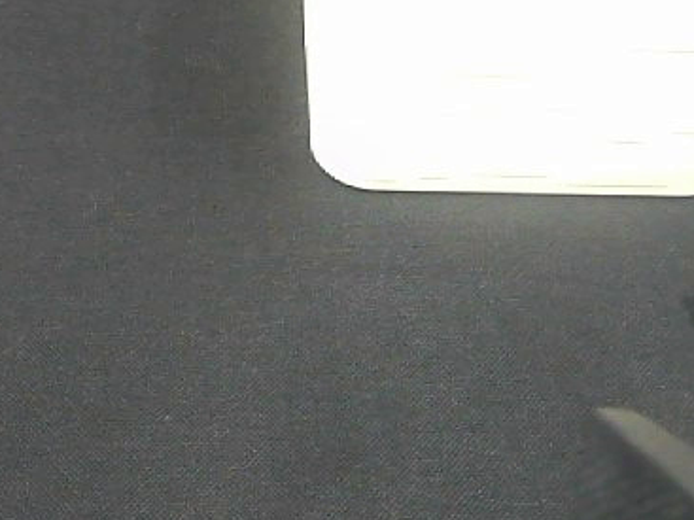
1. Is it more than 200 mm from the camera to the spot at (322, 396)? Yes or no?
yes
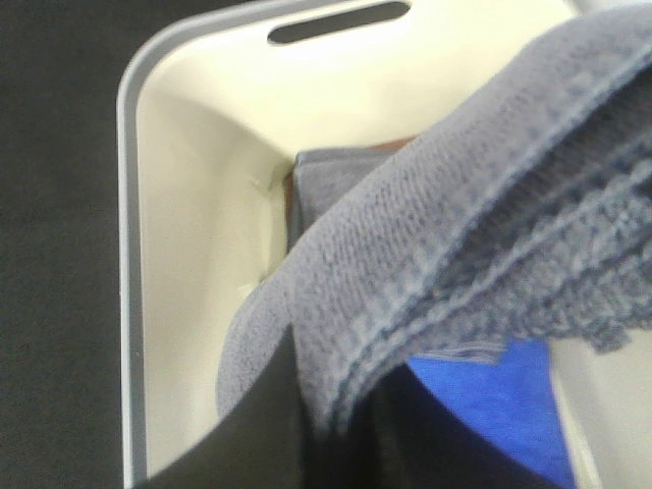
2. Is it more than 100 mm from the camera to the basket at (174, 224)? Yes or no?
yes
